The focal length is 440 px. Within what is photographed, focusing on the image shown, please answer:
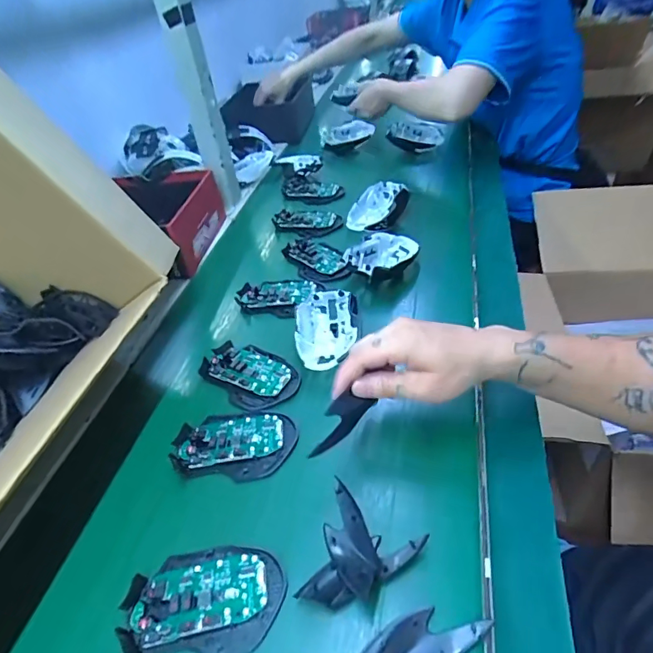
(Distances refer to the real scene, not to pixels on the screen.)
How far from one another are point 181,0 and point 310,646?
73.5 cm

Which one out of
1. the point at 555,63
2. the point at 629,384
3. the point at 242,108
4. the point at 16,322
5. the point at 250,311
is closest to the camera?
the point at 629,384

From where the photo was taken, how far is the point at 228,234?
785 millimetres

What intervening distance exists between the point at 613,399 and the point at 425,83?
2.041ft

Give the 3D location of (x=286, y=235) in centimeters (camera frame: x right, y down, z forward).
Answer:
(-6.4, -14.7, 71.3)

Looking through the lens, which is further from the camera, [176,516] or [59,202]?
[176,516]

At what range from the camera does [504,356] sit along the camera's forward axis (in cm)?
35.5

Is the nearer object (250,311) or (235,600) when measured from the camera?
(235,600)

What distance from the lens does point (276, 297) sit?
57.5 cm

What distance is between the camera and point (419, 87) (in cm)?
77.4

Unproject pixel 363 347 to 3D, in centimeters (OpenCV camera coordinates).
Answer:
(3.1, 1.8, 36.6)

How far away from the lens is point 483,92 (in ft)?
2.427

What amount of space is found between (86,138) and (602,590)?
3.586 feet

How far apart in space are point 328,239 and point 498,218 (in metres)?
0.248

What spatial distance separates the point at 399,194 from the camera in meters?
0.676

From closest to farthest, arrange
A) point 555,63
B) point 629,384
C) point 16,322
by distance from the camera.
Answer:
point 629,384 → point 16,322 → point 555,63

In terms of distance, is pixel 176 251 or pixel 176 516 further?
pixel 176 251

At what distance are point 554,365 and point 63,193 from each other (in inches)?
18.02

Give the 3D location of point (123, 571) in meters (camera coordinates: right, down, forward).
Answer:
(-0.199, 0.240, 0.435)

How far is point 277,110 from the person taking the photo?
97.7 centimetres

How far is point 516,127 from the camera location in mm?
839

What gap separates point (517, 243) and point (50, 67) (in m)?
0.994

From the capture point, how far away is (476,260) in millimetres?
616
